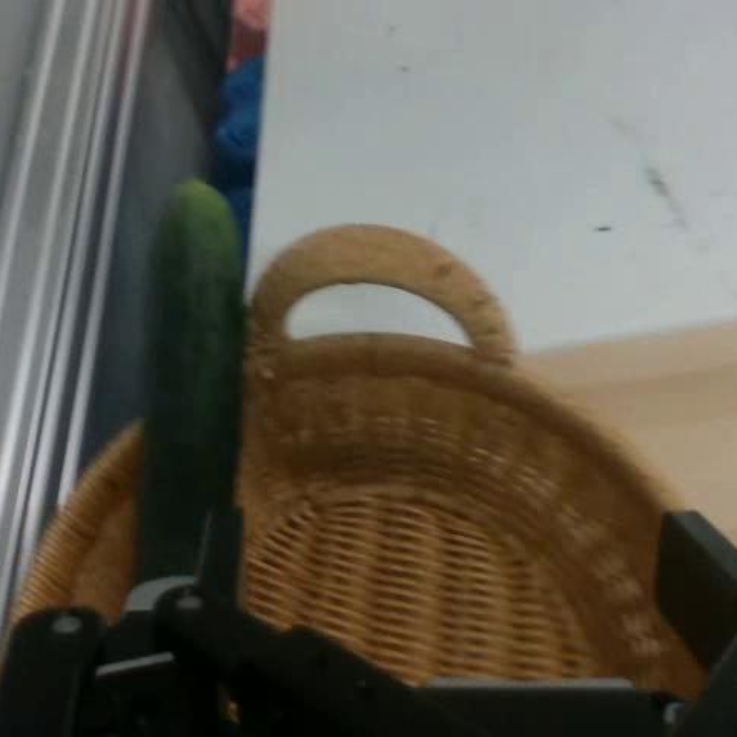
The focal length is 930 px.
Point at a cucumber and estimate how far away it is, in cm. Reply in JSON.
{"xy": [197, 267], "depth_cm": 34.7}
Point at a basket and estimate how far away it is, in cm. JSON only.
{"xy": [447, 521], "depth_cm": 40.8}
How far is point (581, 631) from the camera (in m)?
0.374
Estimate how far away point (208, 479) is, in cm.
34.0
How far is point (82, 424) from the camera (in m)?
0.615
